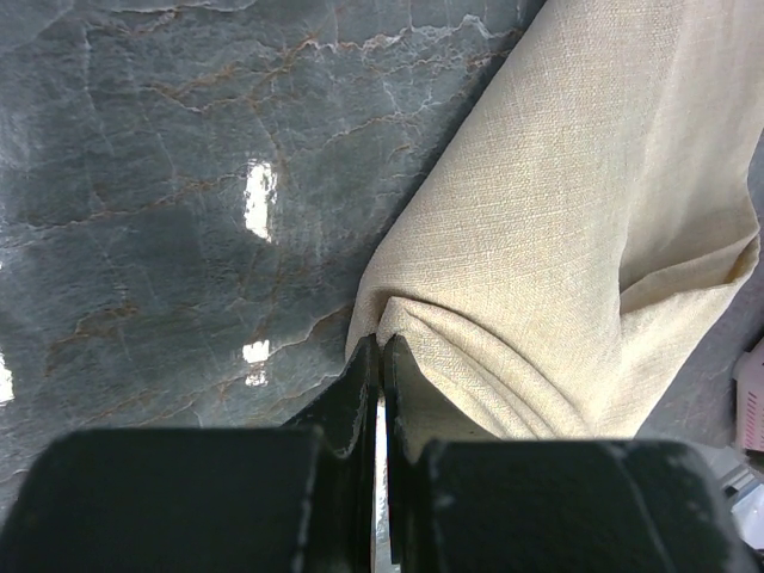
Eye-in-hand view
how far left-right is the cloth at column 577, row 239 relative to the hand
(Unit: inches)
The left/right displacement of the cloth at column 577, row 239 relative to the tool tip is 2.8 in right.
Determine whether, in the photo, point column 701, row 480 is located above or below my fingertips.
In the photo, point column 701, row 480 is below the fingertips.
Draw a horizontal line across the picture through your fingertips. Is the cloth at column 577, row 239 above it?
Yes.
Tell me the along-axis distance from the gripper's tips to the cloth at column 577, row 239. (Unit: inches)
In the gripper's forward direction, the gap from the tips to the cloth at column 577, row 239 measures 1.7 in.
